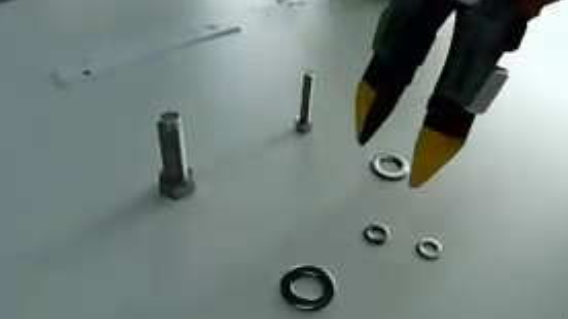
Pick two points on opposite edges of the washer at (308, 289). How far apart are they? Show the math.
Physical span ≈ 3.5 cm
Edge pixels: (280, 289), (334, 289)
Span in pixels = 334 − 280 = 54 px
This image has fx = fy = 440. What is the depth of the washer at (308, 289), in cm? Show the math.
Distance = focal length × physical span / span in pixels = 440 × 3.5 / 54 = 28.5 cm
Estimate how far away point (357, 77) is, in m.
0.546
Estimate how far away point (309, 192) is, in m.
0.358
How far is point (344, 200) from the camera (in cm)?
35.5
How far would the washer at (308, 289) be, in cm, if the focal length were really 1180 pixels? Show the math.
Distance = focal length × physical span / span in pixels = 1180 × 3.5 / 54 = 76.5 cm
